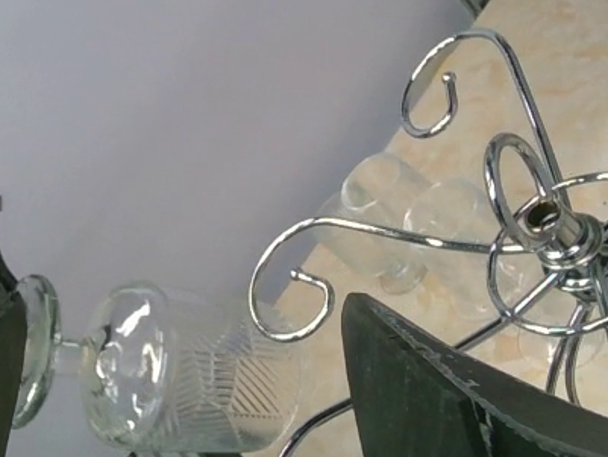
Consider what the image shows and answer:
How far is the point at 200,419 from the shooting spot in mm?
249

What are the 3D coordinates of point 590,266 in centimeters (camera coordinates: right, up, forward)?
(8.1, -1.1, 20.5)

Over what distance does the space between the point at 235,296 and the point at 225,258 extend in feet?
0.190

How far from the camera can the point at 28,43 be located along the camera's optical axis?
0.684m

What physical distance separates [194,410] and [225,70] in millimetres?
631

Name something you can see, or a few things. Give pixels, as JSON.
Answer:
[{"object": "rack", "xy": [441, 245]}, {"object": "glass", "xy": [190, 371]}]

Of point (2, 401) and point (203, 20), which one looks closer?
point (2, 401)

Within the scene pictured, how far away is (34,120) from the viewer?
2.319ft

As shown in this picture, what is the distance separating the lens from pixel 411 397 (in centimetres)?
10.8

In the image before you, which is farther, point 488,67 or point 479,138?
point 488,67

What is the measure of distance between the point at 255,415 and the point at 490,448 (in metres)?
0.194

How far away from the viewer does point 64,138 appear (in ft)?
2.393

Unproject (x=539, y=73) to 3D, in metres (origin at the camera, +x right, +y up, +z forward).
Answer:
(0.258, 0.174, 0.780)

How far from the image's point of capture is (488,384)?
0.320 feet

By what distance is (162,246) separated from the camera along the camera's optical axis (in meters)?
0.824

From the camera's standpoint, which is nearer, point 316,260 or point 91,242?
point 91,242

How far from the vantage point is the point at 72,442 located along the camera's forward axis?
0.819 meters

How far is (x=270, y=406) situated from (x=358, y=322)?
0.142 meters
